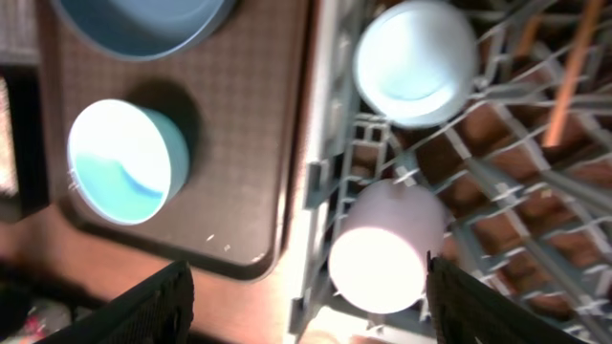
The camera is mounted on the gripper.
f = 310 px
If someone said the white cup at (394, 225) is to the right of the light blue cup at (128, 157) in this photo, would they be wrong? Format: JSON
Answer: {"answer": "no"}
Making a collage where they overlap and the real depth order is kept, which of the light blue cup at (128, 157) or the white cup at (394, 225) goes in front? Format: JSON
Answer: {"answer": "the white cup"}
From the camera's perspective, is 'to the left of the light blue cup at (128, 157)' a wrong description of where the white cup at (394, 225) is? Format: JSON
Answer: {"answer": "yes"}
